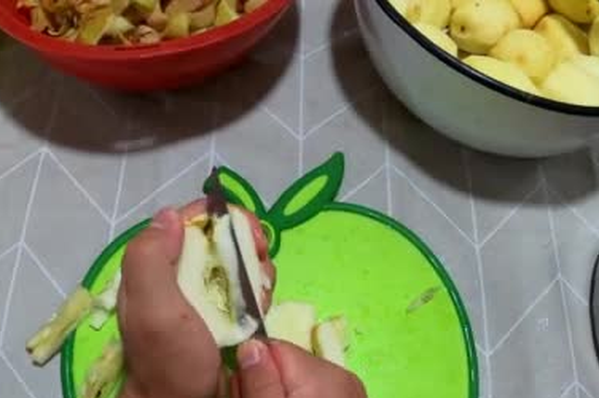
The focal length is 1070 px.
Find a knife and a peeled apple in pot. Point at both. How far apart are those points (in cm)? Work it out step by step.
Knife: at (222, 210), depth ≈ 67.3 cm
Peeled apple in pot: at (502, 72), depth ≈ 68.3 cm
Difference across the image ≈ 20.0 cm
Depth difference = 68.3 − 67.3 = 1.0 cm
Total distance = √(difference across the image² + depth difference²) = √(20.0² + 1.0²) = 20.0 cm
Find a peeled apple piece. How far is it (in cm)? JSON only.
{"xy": [219, 277], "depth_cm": 65.6}
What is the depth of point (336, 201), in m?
0.759
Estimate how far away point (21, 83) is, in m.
0.819
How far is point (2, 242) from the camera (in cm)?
75.3
